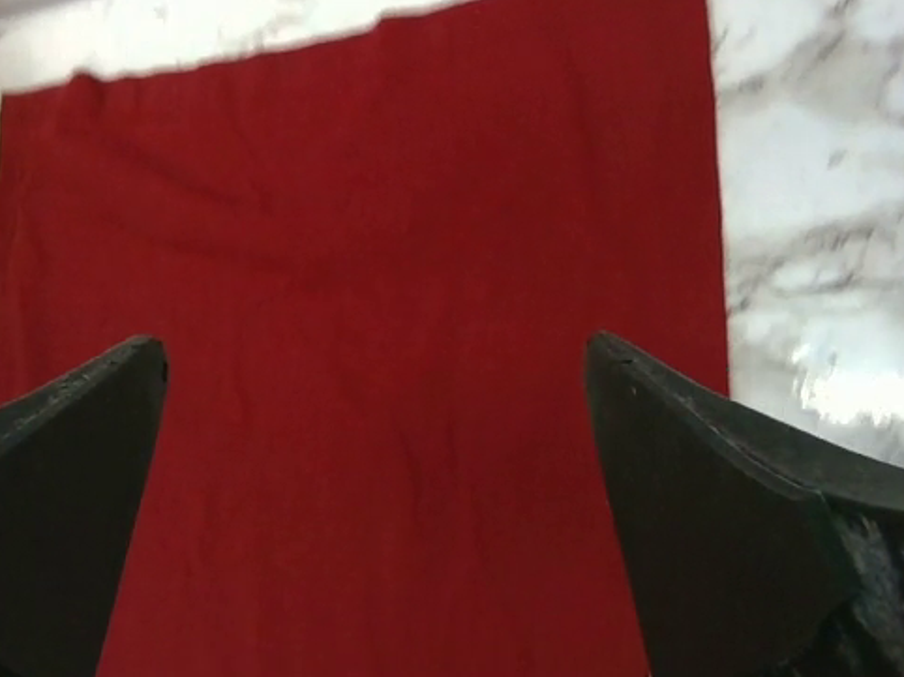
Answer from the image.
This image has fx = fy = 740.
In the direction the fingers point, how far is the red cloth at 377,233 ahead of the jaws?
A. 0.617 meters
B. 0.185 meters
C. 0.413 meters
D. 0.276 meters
B

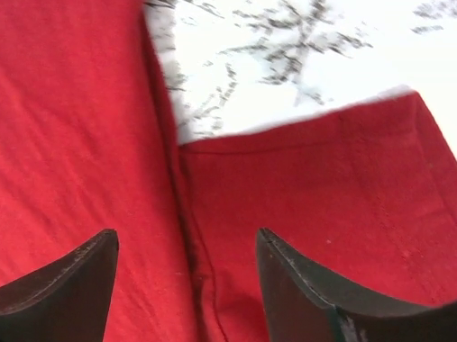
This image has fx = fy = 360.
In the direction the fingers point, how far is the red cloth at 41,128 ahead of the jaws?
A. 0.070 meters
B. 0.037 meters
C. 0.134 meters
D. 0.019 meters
A

